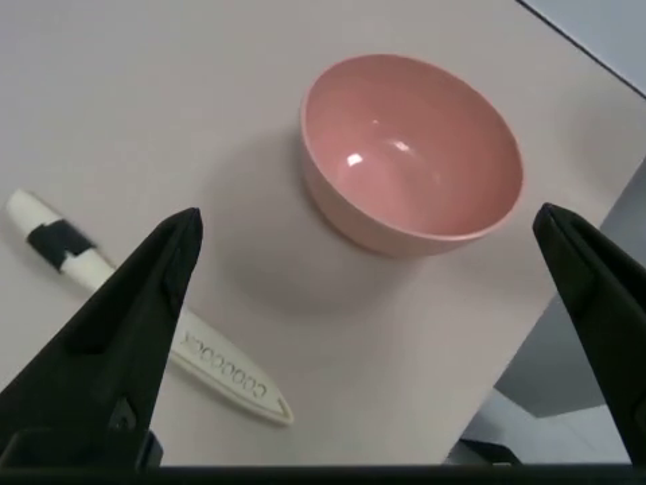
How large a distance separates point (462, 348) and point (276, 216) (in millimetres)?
155

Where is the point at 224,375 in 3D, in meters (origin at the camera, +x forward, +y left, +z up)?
(0.240, 0.054, -0.072)

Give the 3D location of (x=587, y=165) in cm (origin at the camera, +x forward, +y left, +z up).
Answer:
(42.2, -26.1, 7.7)

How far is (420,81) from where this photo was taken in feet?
1.039

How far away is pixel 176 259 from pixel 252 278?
0.172 m

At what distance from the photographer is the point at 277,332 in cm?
26.7

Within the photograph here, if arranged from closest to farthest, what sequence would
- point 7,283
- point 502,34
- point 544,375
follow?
point 7,283 < point 502,34 < point 544,375

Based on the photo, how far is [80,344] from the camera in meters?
0.085

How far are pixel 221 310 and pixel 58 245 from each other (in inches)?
3.82

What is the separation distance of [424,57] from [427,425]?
1.209ft

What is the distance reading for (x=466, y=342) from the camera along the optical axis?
0.289m

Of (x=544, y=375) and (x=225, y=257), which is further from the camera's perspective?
(x=544, y=375)

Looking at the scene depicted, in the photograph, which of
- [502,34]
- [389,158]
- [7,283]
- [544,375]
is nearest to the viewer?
[7,283]

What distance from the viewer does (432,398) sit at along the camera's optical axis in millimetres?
264

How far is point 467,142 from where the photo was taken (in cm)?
31.4

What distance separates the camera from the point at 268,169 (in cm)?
33.3

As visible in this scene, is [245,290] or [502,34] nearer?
[245,290]

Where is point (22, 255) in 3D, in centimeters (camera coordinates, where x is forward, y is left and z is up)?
(26.0, 17.4, -0.7)

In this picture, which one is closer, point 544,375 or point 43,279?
point 43,279

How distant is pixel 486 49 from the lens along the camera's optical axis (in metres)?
0.497

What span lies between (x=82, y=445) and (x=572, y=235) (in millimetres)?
113

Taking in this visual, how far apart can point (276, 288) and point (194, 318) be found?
54 millimetres

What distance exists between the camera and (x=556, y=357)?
79.3 centimetres
